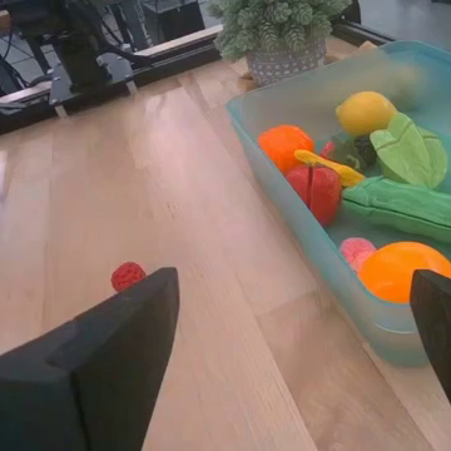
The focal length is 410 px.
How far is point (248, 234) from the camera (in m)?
0.32
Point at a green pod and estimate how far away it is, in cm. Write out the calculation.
Position in the image: (422, 212)
Opposite edges: (410, 231), (422, 187)
Span in pixels = sqrt((422 - 410)^2 + (231 - 187)^2) = 46 px
Real span ≈ 3.1 cm
Depth = focal length * real span / span in pixels = 410 * 3.1 / 46 = 27.6 cm
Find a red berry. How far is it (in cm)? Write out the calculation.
Position in the image: (125, 269)
Opposite edges: (112, 283), (140, 266)
Span in pixels = sqrt((140 - 112)^2 + (283 - 266)^2) = 33 px
Real span ≈ 2.2 cm
Depth = focal length * real span / span in pixels = 410 * 2.2 / 33 = 27.3 cm
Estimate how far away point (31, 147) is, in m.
0.54
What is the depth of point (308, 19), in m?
0.40
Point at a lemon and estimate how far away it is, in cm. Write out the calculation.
Position in the image: (365, 113)
Opposite edges: (339, 121), (390, 104)
Span in pixels = sqrt((390 - 339)^2 + (121 - 104)^2) = 54 px
Real span ≈ 4.6 cm
Depth = focal length * real span / span in pixels = 410 * 4.6 / 54 = 34.9 cm
